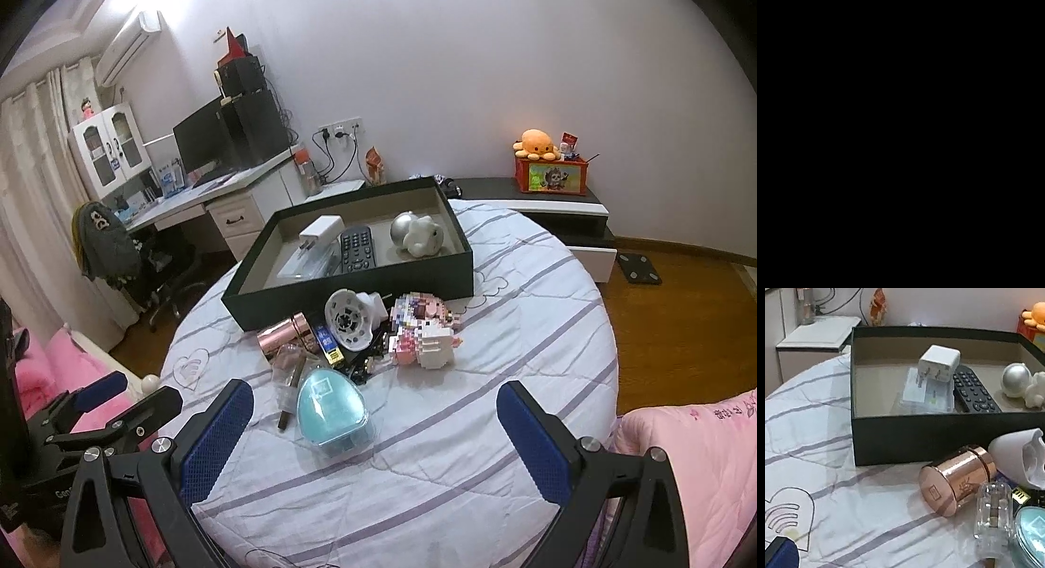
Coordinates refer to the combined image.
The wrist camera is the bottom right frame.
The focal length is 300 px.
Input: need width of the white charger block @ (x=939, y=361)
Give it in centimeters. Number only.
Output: 4.5
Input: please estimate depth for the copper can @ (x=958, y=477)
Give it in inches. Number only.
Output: 9.0
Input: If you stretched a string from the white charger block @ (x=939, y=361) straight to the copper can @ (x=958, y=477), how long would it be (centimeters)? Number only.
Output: 16.1
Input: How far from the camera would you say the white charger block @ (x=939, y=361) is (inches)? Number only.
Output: 13.1
